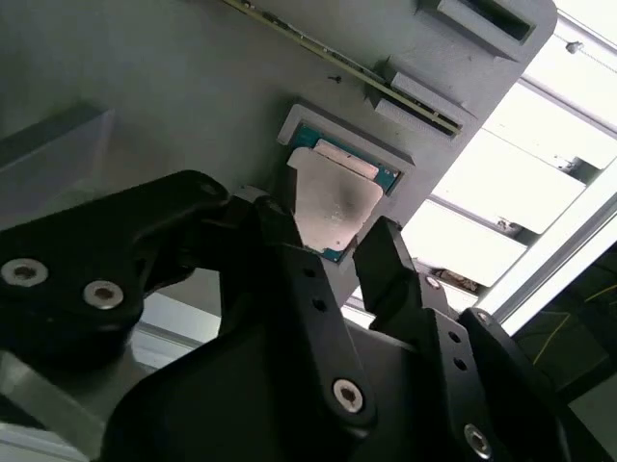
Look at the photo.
1. I'd like the distance from the camera to the spot at (357, 136).
It's roughly 6.1 inches from the lens.
2. Need to know if the spot at (252, 385) is further from the camera than the spot at (589, 257).
no
3. Depth of the spot at (97, 184) from the viewer?
Depth: 7.2 inches.
4. Tell me the distance between the spot at (589, 257) and the spot at (479, 34).
That's roughly 5.7 inches.
5. Is it the spot at (439, 70) or the spot at (472, 189) that's farther from the camera?
The farther one is the spot at (472, 189).
6. What's the z-distance of the spot at (479, 34) from the camera?
I'd say 4.8 inches.
